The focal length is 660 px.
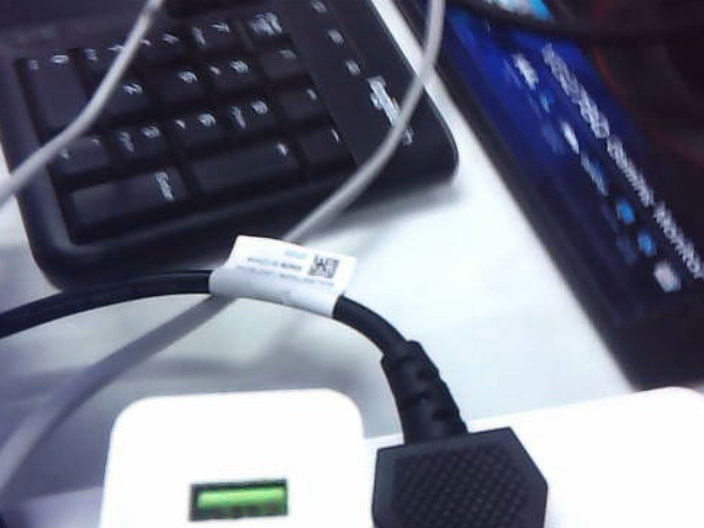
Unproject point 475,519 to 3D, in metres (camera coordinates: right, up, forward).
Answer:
(0.023, -0.048, 0.123)

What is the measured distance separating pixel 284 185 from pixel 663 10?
0.741 ft

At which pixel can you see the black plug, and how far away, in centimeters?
(455, 519), 12.3 centimeters

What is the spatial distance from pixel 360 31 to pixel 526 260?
11.0cm

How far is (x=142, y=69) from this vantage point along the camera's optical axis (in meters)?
0.234

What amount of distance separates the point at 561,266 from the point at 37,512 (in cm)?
19.2

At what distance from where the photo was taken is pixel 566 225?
0.255 m

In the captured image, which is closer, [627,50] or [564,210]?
[564,210]

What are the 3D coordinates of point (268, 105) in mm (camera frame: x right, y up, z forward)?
(-29, 56, 235)

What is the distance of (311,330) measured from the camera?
8.63 inches

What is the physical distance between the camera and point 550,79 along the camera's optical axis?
11.44 inches

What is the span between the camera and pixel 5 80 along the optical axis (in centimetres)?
22.7

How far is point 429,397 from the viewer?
13.6 centimetres

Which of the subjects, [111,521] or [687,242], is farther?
[687,242]

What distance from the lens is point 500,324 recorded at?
23.6 centimetres

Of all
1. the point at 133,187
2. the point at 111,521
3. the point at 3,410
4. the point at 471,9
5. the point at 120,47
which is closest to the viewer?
the point at 111,521

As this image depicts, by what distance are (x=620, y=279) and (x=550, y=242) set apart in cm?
2.8

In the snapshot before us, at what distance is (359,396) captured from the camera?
21.1 cm
